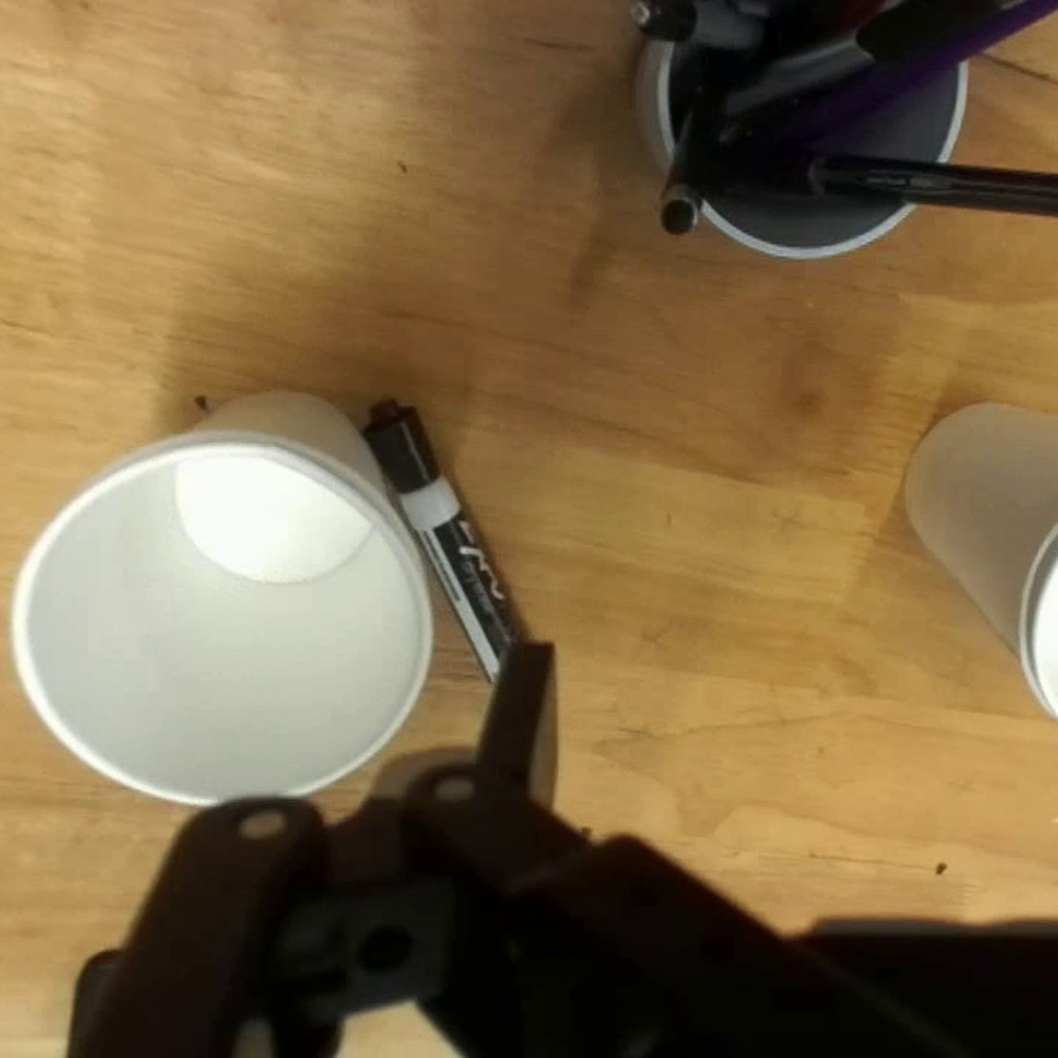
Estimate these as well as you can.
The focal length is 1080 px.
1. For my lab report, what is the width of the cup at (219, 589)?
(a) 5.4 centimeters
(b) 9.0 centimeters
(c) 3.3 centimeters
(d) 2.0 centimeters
b
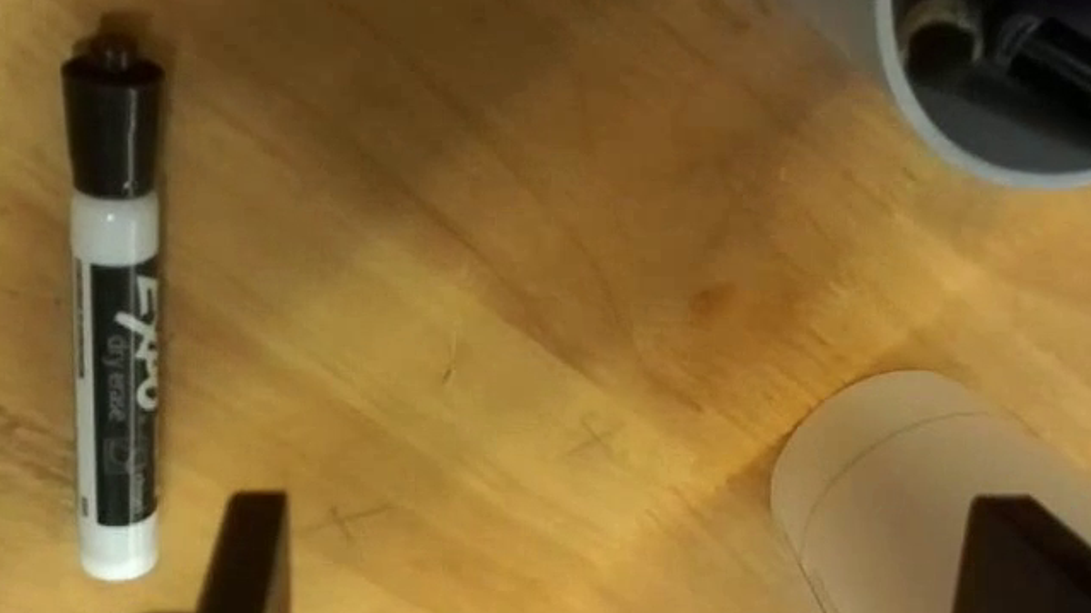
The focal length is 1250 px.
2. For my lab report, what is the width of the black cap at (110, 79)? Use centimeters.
1.6 centimeters
